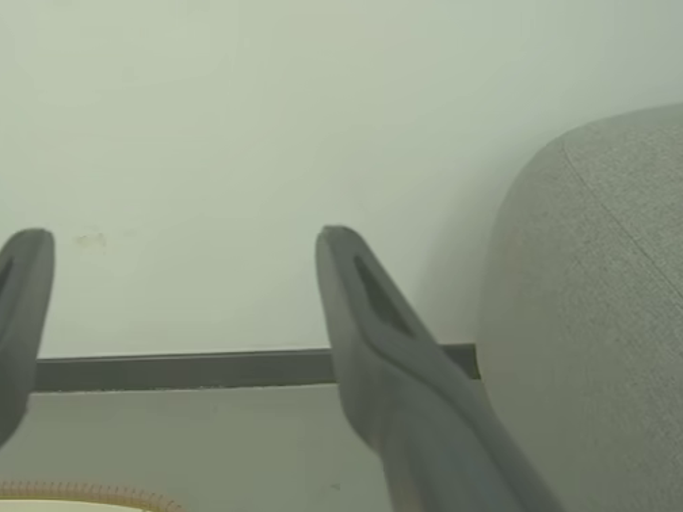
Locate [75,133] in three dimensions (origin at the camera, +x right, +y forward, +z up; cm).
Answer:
(-24.5, 58.4, 11.5)

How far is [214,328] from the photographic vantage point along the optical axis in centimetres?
71.7

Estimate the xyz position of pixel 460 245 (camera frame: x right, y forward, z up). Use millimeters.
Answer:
(109, 660, 11)

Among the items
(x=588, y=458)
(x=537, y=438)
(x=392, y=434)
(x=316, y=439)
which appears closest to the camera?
(x=392, y=434)

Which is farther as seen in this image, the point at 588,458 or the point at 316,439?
the point at 316,439

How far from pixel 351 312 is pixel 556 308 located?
372 mm

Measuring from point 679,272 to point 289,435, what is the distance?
0.45m

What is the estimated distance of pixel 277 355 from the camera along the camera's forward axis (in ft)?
2.41

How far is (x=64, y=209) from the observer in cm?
62.7

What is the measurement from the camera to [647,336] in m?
0.36

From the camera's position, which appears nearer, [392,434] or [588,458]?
[392,434]

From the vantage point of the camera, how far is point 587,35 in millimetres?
545

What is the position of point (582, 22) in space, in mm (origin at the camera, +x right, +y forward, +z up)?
(180, 539, 178)

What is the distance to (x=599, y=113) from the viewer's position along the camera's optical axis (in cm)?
58.2

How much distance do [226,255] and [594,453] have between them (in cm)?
38.5

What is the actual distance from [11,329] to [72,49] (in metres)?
0.53

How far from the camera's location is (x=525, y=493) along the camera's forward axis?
71mm

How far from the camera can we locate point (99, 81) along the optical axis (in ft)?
1.83

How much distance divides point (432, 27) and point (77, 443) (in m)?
0.55

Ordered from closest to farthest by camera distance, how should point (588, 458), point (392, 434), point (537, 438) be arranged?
point (392, 434)
point (588, 458)
point (537, 438)

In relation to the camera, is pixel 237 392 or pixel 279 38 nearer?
pixel 279 38

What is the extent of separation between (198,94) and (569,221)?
12.29 inches

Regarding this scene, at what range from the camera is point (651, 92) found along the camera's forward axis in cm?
57.1
